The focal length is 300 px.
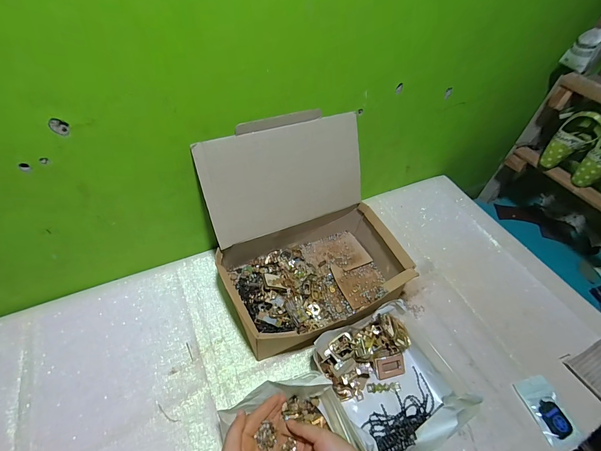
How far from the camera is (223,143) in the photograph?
497 millimetres

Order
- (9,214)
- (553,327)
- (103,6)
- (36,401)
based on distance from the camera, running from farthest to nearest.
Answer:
(553,327) > (36,401) > (9,214) > (103,6)

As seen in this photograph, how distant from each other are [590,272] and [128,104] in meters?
1.180

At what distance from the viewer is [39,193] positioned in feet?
1.407

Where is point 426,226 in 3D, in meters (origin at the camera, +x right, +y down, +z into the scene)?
(0.321, 0.003, 0.771)

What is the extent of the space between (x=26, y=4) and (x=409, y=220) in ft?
2.504

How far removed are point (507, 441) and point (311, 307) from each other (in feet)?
1.235

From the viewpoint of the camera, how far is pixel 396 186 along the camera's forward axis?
839 mm

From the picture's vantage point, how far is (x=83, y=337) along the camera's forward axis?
54.7cm

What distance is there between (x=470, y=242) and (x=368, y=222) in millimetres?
280

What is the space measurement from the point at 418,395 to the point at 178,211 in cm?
53.8

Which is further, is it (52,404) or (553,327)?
(553,327)

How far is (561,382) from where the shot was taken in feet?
1.803

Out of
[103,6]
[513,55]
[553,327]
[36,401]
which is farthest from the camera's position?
[513,55]

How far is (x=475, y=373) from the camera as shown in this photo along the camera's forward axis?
1.789 feet

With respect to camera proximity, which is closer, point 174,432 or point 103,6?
point 103,6

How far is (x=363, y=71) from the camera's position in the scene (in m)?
0.544

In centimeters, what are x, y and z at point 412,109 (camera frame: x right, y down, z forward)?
(24.8, -25.7, 66.8)

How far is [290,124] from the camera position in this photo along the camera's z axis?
528 millimetres

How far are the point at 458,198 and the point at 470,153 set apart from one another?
14.7 cm

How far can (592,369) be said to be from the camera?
1.807 feet

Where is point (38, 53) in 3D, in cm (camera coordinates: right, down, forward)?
(-28.4, -18.6, 32.7)
